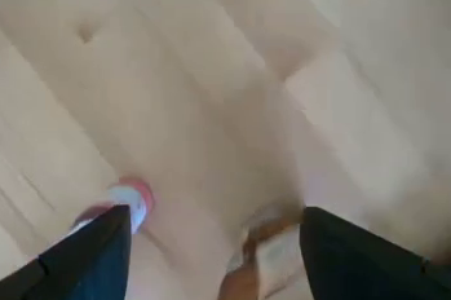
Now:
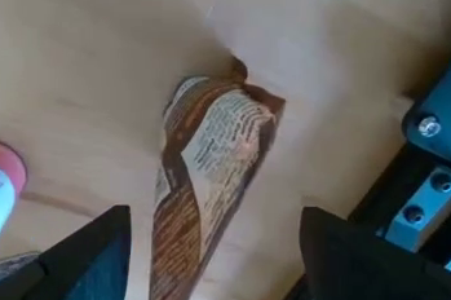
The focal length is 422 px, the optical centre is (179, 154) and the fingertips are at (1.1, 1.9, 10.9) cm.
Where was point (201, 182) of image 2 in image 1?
[265, 268]
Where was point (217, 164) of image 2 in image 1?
[280, 262]
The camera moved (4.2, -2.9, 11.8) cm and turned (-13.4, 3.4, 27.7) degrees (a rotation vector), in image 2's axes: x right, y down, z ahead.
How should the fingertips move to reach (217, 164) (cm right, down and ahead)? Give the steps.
In image 1: (280, 262)
Lens distortion: small
Without the rotation = (280, 262) rotated by (13.4, -3.4, -27.7) degrees = (267, 113)
Parallax in y = 113 - 164 = -51 px
Pixels from centre = 113 - 154 = -41 px
Depth = (focal length * move down - pixels from centre * move ahead) / parallax = (422 * (-2.9) - (-41) * 11.8) / (-51) = (-1223.8 - (-483.8)) / (-51) = -740 / (-51) = 14.5 cm
Right of the camera = (x - centre x) * depth / focal length = (217 - 179) * 14.5 / 422 = 1.3 cm
Down from the camera = (y - centre y) * depth / focal length = (164 - 154) * 14.5 / 422 = 0.3 cm
From the fingertips = (right, down, depth) - fingertips = (1.3, 0.3, 14.5) - (1.1, 1.9, 10.9) = (0.2, -1.6, 3.6) cm
Between the fingers? no
